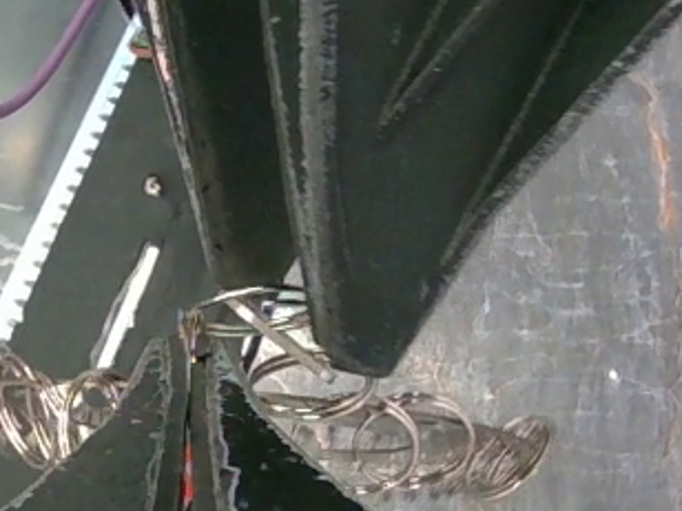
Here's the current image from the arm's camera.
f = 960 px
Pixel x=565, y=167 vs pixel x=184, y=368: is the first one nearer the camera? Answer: No
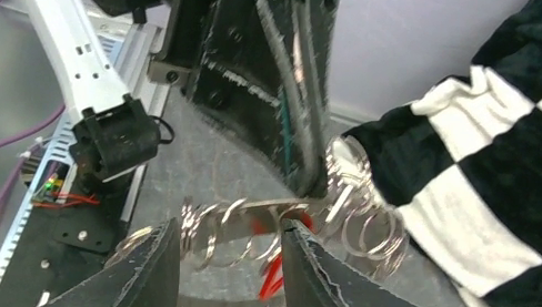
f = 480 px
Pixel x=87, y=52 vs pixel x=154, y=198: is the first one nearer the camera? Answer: Yes
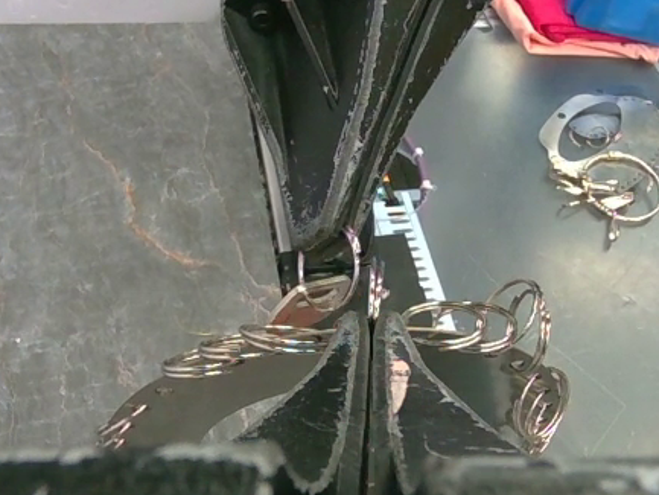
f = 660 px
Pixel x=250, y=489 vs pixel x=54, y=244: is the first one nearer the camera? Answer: Yes
